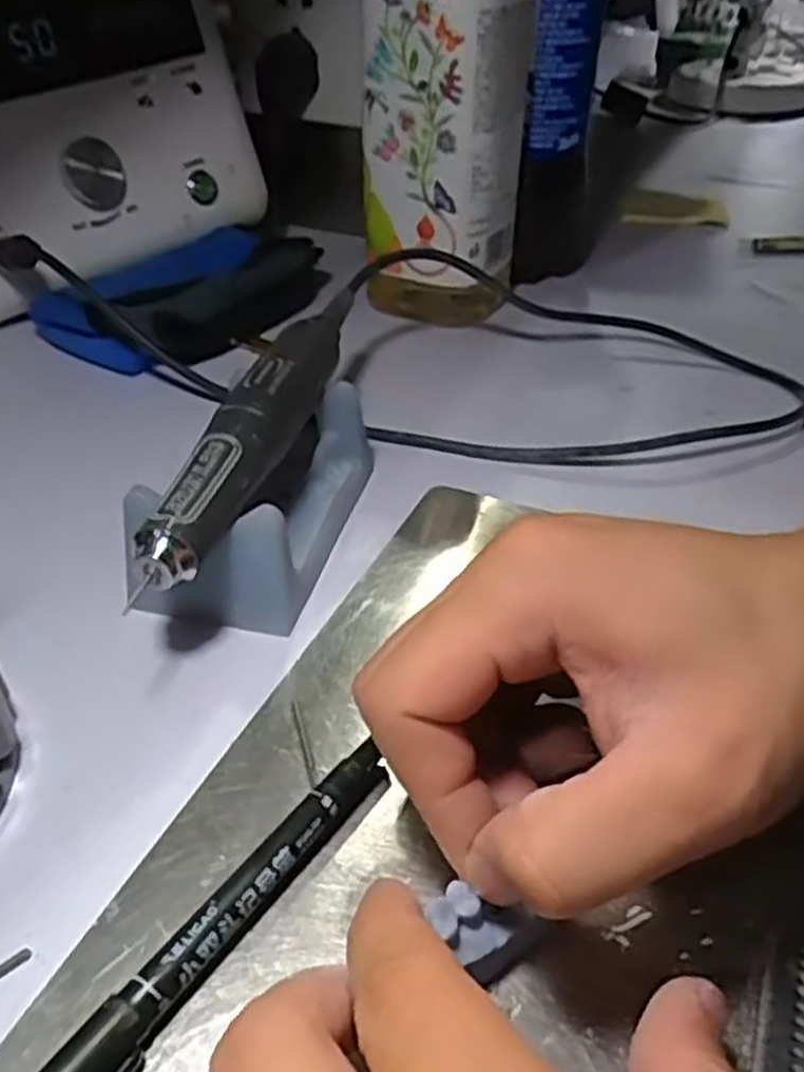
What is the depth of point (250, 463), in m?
0.291
